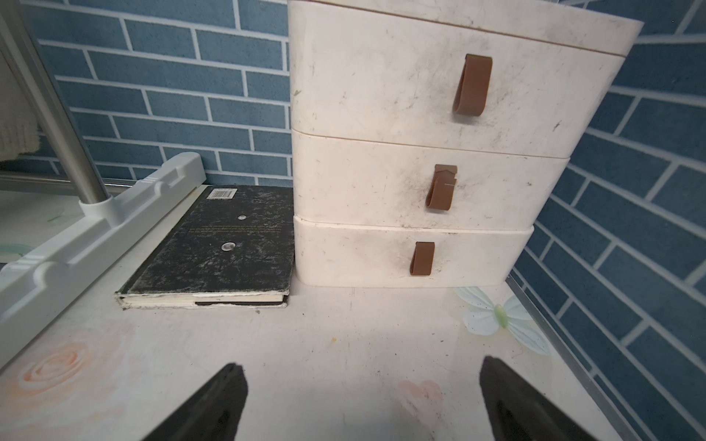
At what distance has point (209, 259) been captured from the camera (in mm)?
273

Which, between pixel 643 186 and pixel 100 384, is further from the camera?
pixel 643 186

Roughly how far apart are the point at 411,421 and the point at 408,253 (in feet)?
0.449

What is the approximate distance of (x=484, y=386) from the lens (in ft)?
0.298

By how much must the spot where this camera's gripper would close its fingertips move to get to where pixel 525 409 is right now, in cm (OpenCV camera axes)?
(4.6, -0.4, -2.6)

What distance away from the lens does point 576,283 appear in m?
0.311

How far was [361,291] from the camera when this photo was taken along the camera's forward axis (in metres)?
0.282

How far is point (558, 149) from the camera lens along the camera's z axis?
229 mm

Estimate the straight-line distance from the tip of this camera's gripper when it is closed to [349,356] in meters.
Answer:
0.142

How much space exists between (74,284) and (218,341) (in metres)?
0.147

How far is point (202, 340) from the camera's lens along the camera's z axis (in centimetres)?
22.1

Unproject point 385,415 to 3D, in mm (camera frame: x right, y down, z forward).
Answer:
(23, 135, 191)

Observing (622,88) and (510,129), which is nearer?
(510,129)

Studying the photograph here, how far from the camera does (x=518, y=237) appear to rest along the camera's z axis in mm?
276

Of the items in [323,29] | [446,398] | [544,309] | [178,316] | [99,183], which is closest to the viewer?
[323,29]

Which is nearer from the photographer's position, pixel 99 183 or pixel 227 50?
pixel 99 183

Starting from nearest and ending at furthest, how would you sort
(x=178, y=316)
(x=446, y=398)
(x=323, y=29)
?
(x=323, y=29) → (x=446, y=398) → (x=178, y=316)

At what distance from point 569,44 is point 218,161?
497 millimetres

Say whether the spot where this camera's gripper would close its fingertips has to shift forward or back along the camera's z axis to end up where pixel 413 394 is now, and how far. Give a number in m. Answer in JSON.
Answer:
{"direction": "forward", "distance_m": 0.111}

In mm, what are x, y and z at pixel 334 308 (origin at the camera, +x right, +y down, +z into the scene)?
(-23, 79, 263)

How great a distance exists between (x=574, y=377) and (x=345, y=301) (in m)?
0.230

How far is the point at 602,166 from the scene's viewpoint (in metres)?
0.283

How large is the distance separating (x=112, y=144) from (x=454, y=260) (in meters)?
0.593

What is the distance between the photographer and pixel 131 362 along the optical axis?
0.651 feet

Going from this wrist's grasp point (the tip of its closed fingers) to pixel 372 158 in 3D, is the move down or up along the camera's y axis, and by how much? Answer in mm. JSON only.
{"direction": "up", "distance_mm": 105}

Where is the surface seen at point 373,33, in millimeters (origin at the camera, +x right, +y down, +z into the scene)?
(11, -121, 166)

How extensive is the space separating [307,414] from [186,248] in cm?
21.4
